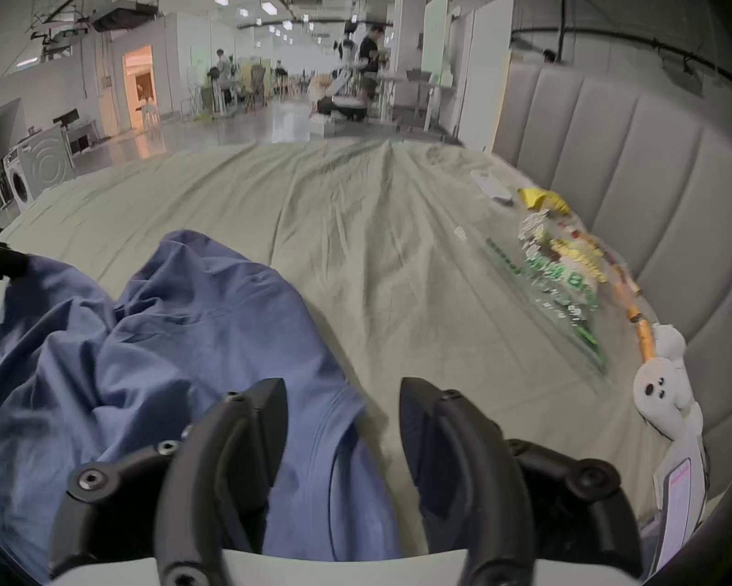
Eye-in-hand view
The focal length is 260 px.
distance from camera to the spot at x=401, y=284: 27 centimeters
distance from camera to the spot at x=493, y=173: 58 centimeters
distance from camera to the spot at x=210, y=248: 25 centimeters
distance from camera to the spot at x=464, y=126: 247 centimeters
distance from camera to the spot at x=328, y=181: 44 centimeters
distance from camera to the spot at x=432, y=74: 248 centimeters
